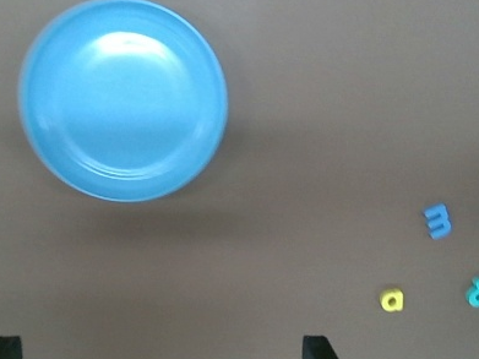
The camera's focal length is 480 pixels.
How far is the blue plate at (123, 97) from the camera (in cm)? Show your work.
Real size ~ 19.7 cm
Edge pixels: (20, 99), (226, 99)
Size in pixels = 226 - 20 = 206 px
Depth = focal length * real size / size in pixels = 480 * 19.7 / 206 = 45.9 cm
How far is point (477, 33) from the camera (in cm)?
48.3
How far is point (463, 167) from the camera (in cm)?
51.9
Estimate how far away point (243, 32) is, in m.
0.471
